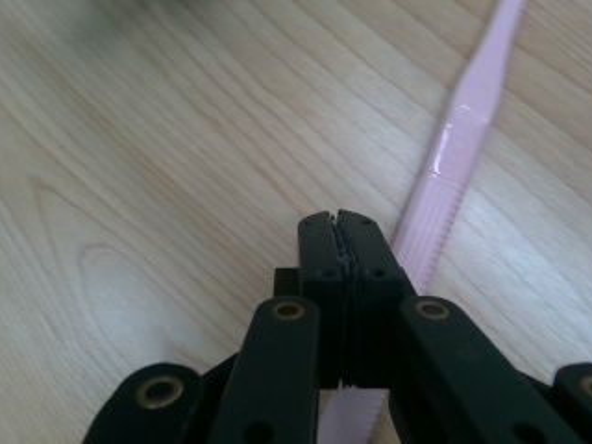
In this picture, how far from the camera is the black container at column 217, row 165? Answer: No black container in this image
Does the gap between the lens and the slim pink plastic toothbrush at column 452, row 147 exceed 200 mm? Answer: No
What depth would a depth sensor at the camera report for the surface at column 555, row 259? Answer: Roughly 104 mm
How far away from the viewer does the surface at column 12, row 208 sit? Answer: Roughly 136 mm
